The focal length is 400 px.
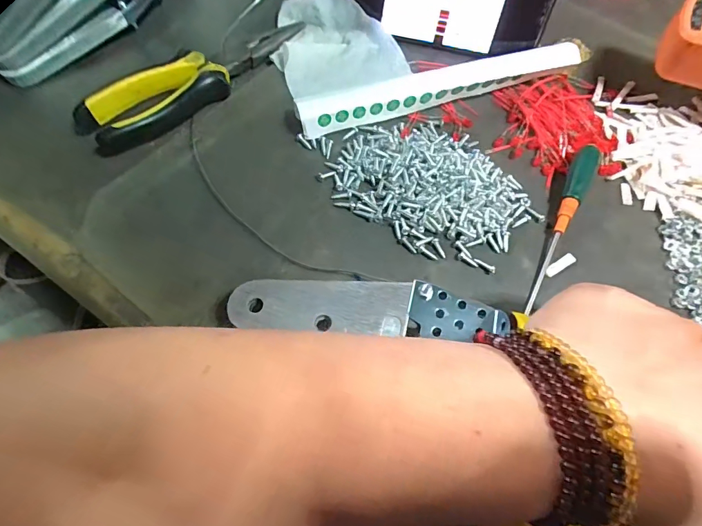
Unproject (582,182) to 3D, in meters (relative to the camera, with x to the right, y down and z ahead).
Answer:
(0.158, -0.055, 0.275)

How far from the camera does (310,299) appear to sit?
21.0 cm

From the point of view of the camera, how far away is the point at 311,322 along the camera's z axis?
0.677ft

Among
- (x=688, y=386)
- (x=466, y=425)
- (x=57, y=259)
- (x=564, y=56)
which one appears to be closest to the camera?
(x=466, y=425)

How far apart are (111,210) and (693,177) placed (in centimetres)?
40.2

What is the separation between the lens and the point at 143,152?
281mm

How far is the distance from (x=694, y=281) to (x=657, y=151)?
0.337 feet

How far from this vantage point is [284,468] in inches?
4.75

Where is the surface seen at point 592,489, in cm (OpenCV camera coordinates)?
(7.0, 6.6, 11.8)

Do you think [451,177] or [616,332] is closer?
[616,332]

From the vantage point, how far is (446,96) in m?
0.306

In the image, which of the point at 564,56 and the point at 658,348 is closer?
the point at 658,348

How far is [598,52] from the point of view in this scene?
36.1 centimetres

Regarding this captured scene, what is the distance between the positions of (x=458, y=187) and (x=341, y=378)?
0.179 m

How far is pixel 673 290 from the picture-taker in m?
0.257

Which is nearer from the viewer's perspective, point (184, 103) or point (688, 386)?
point (688, 386)

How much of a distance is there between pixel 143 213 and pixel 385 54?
0.753 ft

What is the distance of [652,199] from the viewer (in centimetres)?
28.6

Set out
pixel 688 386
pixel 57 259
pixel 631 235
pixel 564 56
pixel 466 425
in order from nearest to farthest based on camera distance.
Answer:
pixel 466 425, pixel 688 386, pixel 57 259, pixel 631 235, pixel 564 56

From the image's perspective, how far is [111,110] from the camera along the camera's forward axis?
289 millimetres

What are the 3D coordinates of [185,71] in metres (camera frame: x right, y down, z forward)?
(-0.127, -0.147, 0.310)

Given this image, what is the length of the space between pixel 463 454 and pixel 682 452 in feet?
0.238

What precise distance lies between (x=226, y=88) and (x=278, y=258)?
0.482 ft
